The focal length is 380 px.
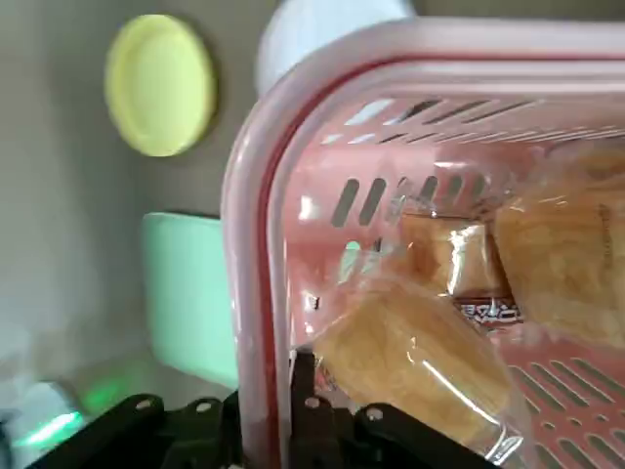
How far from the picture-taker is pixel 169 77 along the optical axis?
0.523 meters

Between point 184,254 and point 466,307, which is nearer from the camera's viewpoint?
point 466,307

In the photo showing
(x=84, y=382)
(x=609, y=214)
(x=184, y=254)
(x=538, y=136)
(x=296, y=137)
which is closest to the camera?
(x=296, y=137)

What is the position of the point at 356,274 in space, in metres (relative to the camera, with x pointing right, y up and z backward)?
(0.032, -0.028, -0.282)

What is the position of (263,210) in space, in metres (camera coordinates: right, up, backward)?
(-0.012, 0.006, -0.092)

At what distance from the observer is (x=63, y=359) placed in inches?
31.69

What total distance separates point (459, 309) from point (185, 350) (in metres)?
0.493

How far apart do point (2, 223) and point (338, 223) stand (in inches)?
33.75

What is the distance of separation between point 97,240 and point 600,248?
72.2cm

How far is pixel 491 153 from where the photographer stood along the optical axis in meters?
0.265

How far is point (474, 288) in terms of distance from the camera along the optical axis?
0.295 meters

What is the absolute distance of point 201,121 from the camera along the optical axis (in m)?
0.513

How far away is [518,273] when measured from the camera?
10.79 inches

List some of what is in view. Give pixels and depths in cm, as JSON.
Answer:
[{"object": "basket", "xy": [256, 244], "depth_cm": 9.4}]

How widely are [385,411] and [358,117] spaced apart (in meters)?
0.096

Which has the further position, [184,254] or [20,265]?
[20,265]

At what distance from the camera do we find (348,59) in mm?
85

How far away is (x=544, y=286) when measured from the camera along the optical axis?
26.5 centimetres
